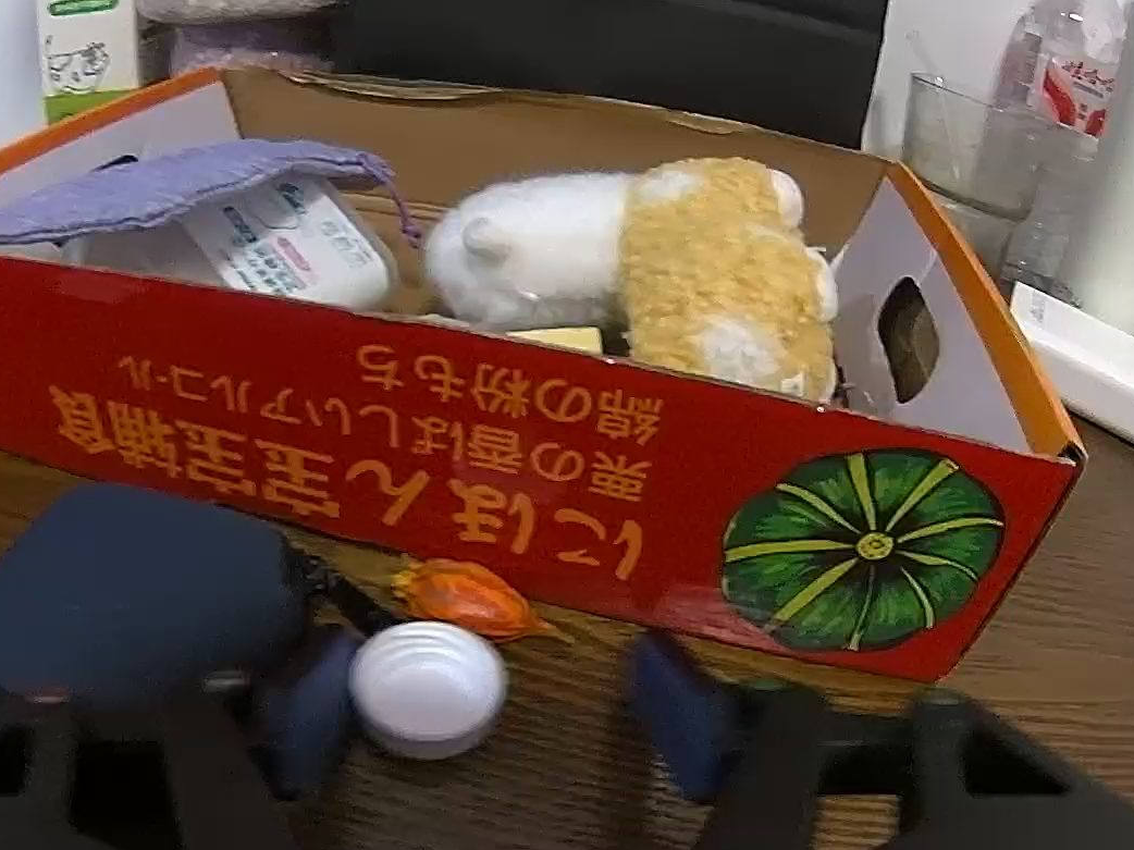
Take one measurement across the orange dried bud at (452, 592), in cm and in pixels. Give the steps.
Real size: about 3.5 cm
Edges: (393, 574), (543, 620)
Size in the image = sqrt((543 - 393)^2 + (620 - 574)^2) = 157 px
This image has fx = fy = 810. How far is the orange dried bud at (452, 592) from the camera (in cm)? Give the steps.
Depth = focal length * real size / size in the image = 810 * 3.5 / 157 = 18.1 cm
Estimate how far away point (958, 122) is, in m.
0.32
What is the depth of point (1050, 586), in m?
0.20
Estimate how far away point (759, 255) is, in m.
0.19
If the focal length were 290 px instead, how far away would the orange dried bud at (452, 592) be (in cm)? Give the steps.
Depth = focal length * real size / size in the image = 290 * 3.5 / 157 = 6.5 cm
